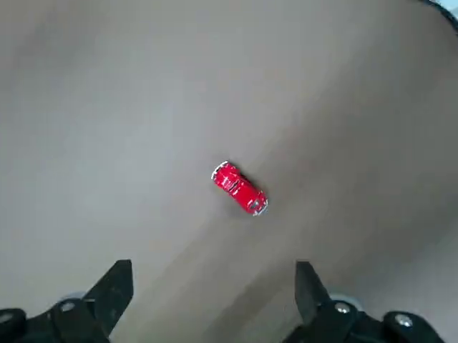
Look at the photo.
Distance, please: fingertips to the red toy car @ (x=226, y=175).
about 13.6 inches
